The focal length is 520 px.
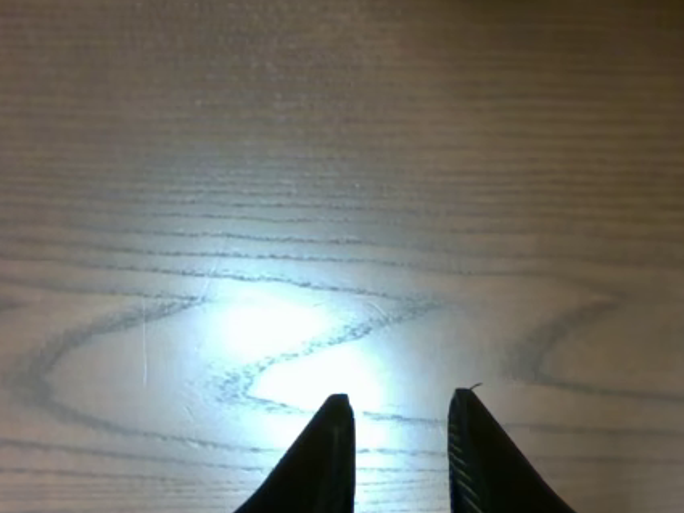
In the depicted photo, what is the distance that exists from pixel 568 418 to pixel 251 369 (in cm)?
15.9

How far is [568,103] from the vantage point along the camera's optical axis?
0.21 metres

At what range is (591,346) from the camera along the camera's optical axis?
242mm

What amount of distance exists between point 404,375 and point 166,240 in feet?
0.41

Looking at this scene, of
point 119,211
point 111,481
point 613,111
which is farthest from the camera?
point 111,481

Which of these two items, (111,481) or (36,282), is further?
(111,481)

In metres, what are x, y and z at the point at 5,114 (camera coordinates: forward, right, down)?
(0.227, -0.137, -0.058)

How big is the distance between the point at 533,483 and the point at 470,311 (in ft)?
0.60

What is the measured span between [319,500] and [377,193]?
17.5 centimetres

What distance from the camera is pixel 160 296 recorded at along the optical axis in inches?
9.67

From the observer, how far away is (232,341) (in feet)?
0.82

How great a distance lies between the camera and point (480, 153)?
220 millimetres

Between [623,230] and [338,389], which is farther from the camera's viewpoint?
[338,389]

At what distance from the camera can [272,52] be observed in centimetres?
21.4

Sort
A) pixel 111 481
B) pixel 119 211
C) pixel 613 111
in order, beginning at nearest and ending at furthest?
1. pixel 613 111
2. pixel 119 211
3. pixel 111 481

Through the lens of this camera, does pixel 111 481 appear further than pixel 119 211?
Yes

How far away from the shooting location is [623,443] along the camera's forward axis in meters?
0.26

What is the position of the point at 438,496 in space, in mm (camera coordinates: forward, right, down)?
(270, 51, 124)

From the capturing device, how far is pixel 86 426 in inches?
10.49

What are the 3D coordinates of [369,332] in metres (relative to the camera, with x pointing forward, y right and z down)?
(0.246, 0.013, 0.035)

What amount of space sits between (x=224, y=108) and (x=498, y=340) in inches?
6.33

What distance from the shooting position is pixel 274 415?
0.26m

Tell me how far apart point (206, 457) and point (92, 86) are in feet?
0.59
